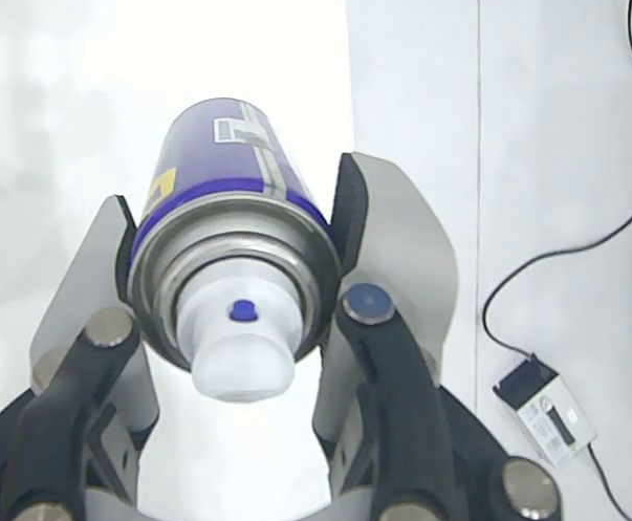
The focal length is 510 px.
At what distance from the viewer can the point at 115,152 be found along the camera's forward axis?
273 millimetres

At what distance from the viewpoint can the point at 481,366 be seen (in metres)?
1.142

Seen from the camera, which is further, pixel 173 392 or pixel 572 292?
pixel 572 292

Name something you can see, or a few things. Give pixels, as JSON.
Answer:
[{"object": "purple spray can", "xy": [215, 165]}]

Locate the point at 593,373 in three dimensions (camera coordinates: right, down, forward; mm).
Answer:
(604, 256, 1243)

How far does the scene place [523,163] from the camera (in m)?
1.041

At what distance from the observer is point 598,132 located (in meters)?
1.079

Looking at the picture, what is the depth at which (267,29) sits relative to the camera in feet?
0.898

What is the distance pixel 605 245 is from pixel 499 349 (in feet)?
1.051

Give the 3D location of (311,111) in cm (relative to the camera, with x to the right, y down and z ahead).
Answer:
(-0.4, -8.3, 29.9)

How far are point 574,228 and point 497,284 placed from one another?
0.208 m

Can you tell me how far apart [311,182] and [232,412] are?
0.156 meters

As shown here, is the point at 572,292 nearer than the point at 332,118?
No

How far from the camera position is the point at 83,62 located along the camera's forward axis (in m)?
0.251

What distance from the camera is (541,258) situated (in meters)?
1.113

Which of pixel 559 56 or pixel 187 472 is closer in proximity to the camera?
pixel 187 472

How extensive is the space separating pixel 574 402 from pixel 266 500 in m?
0.980

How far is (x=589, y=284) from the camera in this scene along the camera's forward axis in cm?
117.1
